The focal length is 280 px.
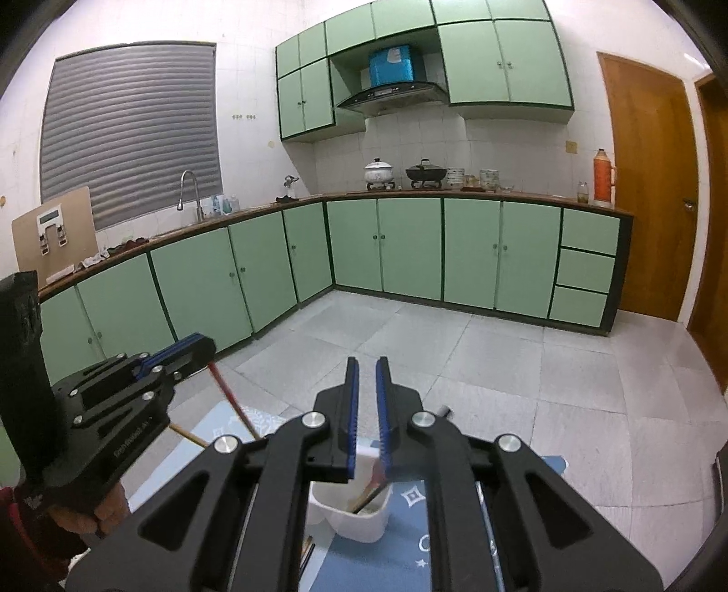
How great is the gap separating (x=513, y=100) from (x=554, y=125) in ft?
1.749

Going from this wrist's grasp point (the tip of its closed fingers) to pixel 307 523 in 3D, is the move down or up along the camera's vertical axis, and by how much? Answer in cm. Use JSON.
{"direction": "down", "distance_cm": 25.2}

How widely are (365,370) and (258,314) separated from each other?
0.799 metres

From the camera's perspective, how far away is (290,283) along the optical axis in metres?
1.911

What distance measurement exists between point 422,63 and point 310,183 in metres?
1.578

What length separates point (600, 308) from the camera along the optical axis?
1.232m

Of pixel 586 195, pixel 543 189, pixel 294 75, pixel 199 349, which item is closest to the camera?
pixel 199 349

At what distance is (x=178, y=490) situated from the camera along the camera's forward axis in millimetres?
43

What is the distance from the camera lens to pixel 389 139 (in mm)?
2099

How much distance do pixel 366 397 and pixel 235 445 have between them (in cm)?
118.8

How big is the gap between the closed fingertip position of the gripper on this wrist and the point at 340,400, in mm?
42

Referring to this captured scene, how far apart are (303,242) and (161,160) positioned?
1.253 metres

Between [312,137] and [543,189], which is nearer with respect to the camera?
[543,189]

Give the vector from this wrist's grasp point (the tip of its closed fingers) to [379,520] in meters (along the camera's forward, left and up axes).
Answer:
(0.077, -0.012, -0.179)

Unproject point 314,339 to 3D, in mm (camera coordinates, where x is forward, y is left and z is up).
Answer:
(1665, 307, -252)

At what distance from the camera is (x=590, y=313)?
1.282 meters

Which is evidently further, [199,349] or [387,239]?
[387,239]

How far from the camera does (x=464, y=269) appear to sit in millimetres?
1683

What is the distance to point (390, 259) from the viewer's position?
195.9cm

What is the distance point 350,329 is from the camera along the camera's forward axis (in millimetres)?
1743

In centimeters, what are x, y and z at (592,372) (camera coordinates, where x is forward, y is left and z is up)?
(104.7, -117.1, -38.6)

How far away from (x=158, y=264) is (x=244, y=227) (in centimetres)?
56.3

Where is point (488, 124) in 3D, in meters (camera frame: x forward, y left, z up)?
(1.629, -0.912, 1.282)

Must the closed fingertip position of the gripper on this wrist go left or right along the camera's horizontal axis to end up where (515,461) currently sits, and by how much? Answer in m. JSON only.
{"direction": "right", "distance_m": 0.037}

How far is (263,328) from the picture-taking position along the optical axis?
5.654ft

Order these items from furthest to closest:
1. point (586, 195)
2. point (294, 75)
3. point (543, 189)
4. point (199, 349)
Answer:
point (294, 75)
point (543, 189)
point (586, 195)
point (199, 349)

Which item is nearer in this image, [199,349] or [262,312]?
[199,349]
